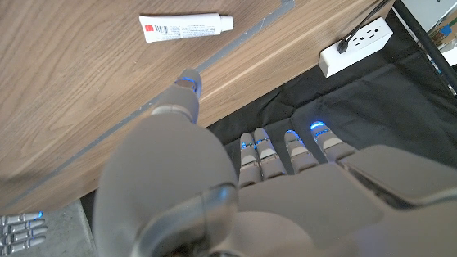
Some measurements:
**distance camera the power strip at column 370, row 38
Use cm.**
41.9

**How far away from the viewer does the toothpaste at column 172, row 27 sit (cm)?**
23.5

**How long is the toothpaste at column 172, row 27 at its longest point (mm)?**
119

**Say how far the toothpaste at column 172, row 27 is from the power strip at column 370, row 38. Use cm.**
44.7

